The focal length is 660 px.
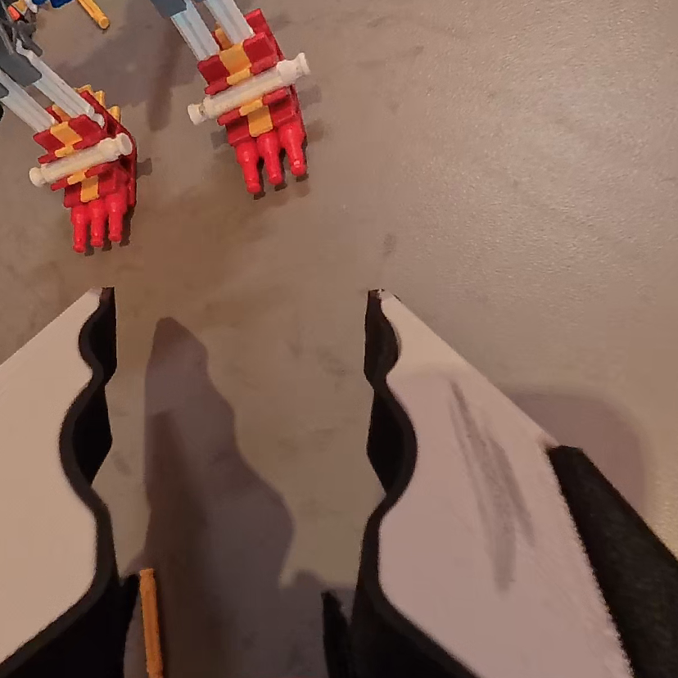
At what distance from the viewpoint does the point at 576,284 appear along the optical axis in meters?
0.148

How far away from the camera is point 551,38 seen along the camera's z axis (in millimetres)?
168

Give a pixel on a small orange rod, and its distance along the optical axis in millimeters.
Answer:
(152, 638), 145 millimeters

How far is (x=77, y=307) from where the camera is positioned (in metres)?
0.118

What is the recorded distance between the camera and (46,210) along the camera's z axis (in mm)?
203

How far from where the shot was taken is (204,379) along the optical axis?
0.167 m

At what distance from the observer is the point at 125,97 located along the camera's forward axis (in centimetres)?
20.7

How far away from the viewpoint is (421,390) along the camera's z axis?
10.6 centimetres

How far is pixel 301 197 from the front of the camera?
17.5 centimetres

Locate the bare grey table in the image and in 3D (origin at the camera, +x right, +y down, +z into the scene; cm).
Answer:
(650,178), at (6.3, -3.3, 15.0)
